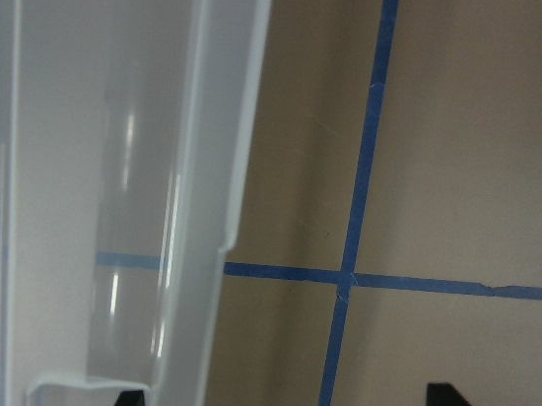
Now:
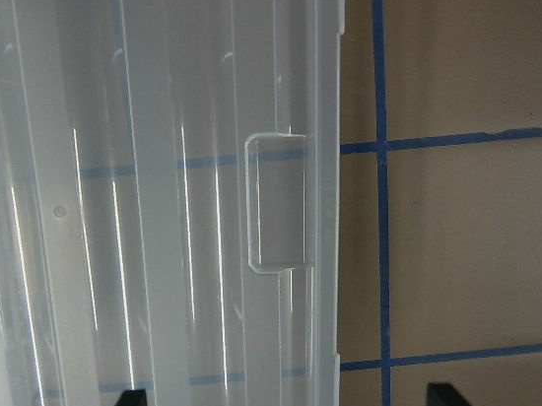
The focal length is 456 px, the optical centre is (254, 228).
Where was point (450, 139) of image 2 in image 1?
[436, 285]
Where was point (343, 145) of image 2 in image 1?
[294, 268]
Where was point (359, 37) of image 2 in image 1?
[342, 132]
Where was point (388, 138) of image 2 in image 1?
[356, 270]
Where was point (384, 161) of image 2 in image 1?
[346, 297]
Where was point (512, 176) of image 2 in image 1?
[504, 342]
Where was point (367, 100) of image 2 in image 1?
[337, 216]
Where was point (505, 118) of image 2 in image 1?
[510, 271]
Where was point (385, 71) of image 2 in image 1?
[369, 184]
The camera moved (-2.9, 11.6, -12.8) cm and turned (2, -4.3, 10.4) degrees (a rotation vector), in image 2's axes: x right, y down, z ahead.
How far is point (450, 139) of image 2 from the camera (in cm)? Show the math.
Same point in image 1: (436, 285)
Lens distortion: small
Corrected for the turn = (436, 285) rotated by (-2, 4.3, -10.4) degrees = (487, 265)
Disparity in y = 265 − 139 = 126 px
Pixels from centre = 265 − 228 = 37 px
Depth = (focal length × move down − pixels from centre × move ahead) ÷ disparity = (456 × 11.6 − 37 × (-12.8)) ÷ 126 = (5289.6 − (-473.6)) ÷ 126 = 5763.2 ÷ 126 = 45.7 cm
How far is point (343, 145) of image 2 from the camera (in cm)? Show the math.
Same point in image 1: (294, 268)
Lens distortion: small
Corrected for the turn = (294, 268) rotated by (-2, 4.3, -10.4) degrees = (337, 273)
Disparity in y = 273 − 145 = 128 px
Pixels from centre = 273 − 228 = 45 px
Depth = (focal length × move down − pixels from centre × move ahead) ÷ disparity = (456 × 11.6 − 45 × (-12.8)) ÷ 128 = (5289.6 − (-576)) ÷ 128 = 5865.6 ÷ 128 = 45.8 cm
